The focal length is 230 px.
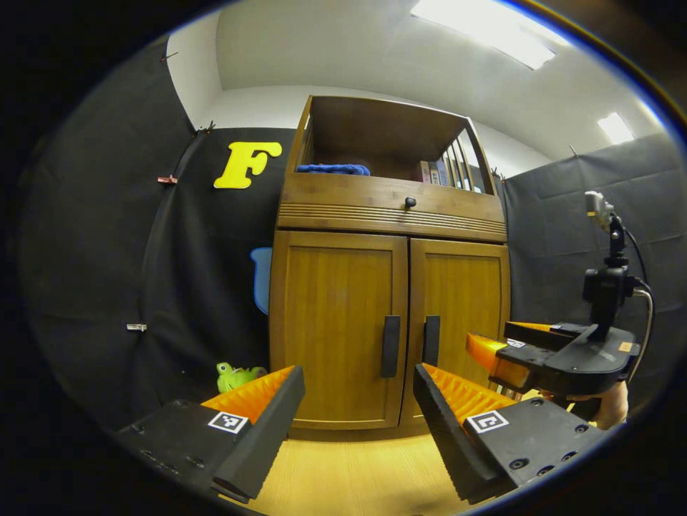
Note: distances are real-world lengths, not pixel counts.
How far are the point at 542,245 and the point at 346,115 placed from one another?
1.281m

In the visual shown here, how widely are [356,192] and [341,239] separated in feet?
0.432

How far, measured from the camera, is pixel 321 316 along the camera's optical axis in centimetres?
44.1

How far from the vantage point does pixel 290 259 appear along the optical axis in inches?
17.89

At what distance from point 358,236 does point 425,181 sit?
534 millimetres

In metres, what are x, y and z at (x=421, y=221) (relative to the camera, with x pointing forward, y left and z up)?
(0.482, -0.172, 0.094)

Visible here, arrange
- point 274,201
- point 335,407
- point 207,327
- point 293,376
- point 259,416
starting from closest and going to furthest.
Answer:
point 259,416 < point 293,376 < point 335,407 < point 207,327 < point 274,201

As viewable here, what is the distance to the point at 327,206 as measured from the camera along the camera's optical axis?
48.2 cm

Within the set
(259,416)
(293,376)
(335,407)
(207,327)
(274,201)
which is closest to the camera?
(259,416)

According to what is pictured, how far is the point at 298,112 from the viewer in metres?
1.269

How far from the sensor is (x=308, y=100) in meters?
0.620

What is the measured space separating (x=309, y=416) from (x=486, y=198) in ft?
2.509

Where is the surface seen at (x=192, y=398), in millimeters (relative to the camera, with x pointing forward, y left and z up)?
(643, 662, -674)

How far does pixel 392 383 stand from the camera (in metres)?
0.421

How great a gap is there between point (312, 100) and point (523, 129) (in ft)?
8.400

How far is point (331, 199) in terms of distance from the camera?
0.486 meters

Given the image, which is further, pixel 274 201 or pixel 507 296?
pixel 274 201

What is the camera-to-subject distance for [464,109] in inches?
65.72

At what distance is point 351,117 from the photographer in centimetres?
72.6

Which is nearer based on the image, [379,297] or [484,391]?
[484,391]

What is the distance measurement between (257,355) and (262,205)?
0.709 meters

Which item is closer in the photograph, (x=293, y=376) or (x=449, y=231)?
(x=293, y=376)

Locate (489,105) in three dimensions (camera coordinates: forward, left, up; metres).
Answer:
(1.483, -1.459, 1.798)
